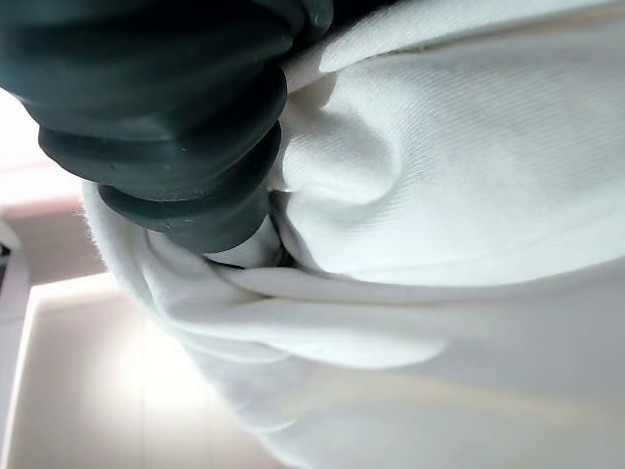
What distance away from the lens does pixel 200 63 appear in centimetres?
9.2

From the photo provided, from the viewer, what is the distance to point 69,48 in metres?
0.080

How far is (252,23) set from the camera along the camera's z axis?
0.313 feet

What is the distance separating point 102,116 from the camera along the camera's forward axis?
97 mm

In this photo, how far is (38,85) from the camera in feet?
0.287

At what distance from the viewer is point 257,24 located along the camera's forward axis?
3.78 inches
